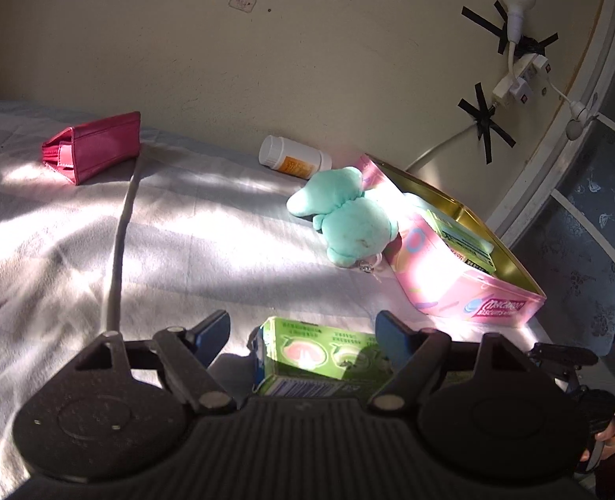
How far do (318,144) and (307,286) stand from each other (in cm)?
29.6

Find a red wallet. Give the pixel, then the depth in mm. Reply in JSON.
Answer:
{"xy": [94, 147], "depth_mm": 205}

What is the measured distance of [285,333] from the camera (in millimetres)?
148

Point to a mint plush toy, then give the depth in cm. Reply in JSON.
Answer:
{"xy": [344, 213], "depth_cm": 28.7}

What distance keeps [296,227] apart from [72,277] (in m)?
0.225

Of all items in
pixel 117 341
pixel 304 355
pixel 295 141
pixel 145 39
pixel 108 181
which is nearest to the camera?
pixel 117 341

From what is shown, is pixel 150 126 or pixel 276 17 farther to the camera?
pixel 150 126

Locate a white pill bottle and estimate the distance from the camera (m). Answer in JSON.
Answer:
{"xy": [295, 156], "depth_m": 0.408}

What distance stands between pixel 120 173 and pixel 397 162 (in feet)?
1.504

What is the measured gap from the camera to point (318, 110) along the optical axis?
1.375 feet

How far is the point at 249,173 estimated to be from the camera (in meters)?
0.371

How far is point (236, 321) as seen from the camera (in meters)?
0.185

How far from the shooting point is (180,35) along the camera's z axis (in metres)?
0.288

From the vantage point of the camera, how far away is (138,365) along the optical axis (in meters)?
0.080

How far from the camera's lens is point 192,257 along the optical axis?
0.688ft

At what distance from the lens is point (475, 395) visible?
0.177 feet

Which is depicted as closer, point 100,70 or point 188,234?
point 188,234

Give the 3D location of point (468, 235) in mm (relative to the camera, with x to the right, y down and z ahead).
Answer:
(264, -23, 431)

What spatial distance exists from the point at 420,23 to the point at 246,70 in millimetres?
288

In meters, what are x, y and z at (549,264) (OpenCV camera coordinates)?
(0.621, 0.040, 0.564)
